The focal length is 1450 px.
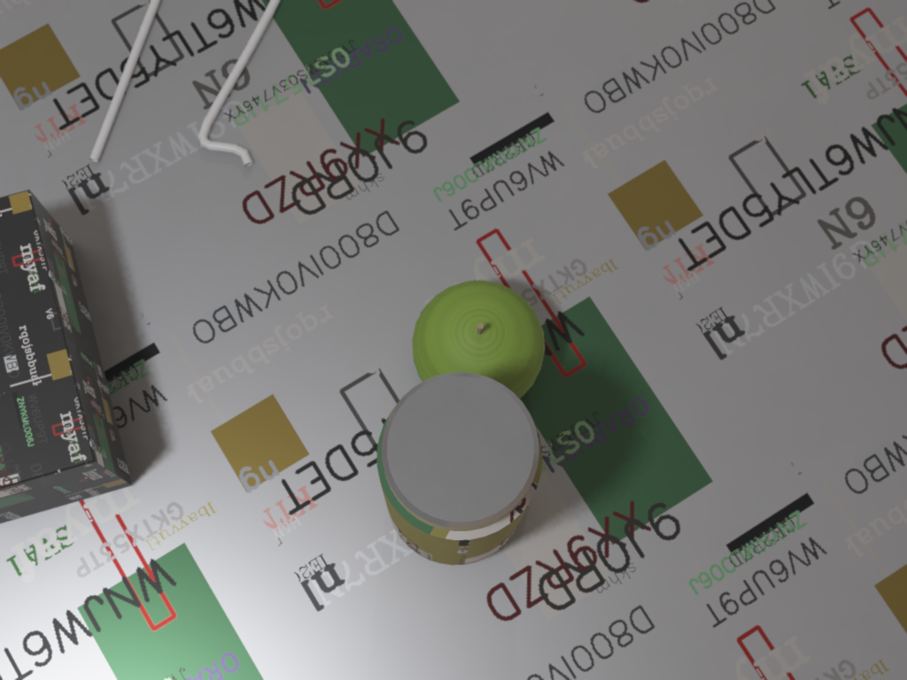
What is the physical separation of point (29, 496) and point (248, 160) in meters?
0.190

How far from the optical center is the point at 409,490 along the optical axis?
0.522 metres

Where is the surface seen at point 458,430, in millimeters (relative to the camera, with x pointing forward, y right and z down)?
(527, 2, 33)

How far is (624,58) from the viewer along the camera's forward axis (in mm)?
714

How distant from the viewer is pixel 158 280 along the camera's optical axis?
0.685 m

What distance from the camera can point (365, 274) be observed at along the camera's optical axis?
68.7 cm

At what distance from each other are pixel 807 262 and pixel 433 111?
0.194 m

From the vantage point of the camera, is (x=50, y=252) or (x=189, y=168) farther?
(x=189, y=168)

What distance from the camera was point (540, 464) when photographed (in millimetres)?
545

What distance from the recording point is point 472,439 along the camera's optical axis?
52.7 centimetres

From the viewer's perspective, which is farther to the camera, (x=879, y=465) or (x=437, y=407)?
(x=879, y=465)

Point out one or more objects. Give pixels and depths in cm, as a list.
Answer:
- jar (458, 467): 52.4 cm

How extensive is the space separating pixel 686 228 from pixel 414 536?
217 mm

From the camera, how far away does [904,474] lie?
66.8 cm

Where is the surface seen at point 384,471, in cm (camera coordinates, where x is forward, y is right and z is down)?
(52.6, -2.5, 4.8)

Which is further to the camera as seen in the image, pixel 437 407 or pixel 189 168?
pixel 189 168

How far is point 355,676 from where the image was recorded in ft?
2.112

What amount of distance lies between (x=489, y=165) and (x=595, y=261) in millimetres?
70
